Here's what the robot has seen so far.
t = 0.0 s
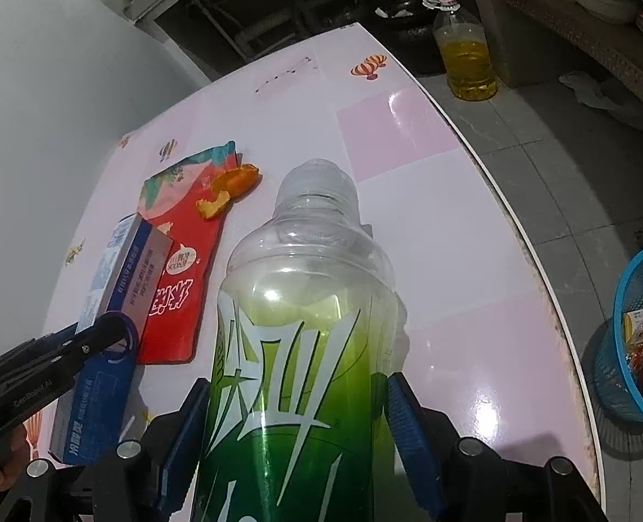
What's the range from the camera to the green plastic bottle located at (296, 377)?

Around 8.7cm.

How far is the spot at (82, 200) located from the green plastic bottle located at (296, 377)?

Around 68.1cm.

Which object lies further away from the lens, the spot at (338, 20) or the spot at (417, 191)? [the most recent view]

The spot at (338, 20).

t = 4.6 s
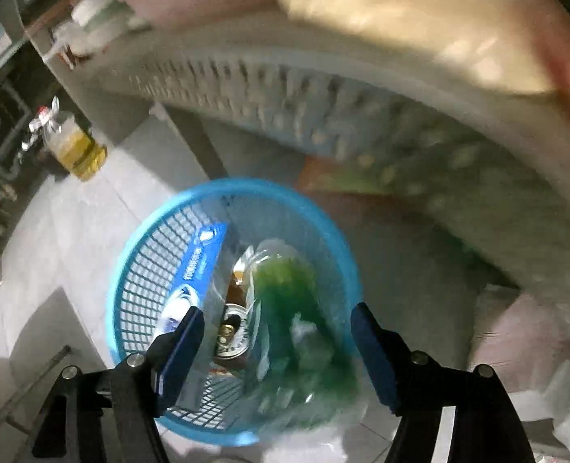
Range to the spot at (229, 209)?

Around 25.9cm.

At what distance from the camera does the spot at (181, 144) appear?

Around 64.6cm.

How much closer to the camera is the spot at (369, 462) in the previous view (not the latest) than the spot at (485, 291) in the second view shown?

23.7cm.

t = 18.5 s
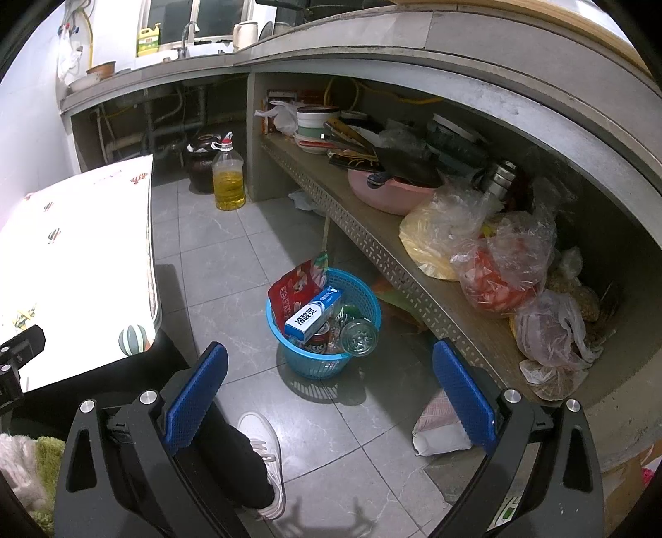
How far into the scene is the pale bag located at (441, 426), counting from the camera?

Around 45.8cm.

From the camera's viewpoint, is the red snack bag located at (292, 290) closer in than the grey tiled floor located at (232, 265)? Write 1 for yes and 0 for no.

1

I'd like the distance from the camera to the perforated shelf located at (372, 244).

Around 51.4cm.

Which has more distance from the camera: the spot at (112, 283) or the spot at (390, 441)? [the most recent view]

The spot at (390, 441).

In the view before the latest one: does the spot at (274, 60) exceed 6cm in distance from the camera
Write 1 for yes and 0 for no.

1

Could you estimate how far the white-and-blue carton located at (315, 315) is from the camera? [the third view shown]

Around 53.2cm.

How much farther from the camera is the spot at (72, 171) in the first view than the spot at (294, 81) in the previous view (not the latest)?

43.2cm.

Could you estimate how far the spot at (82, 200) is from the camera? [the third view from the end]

Around 54.6cm.

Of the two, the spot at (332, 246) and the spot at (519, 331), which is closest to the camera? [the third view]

The spot at (519, 331).

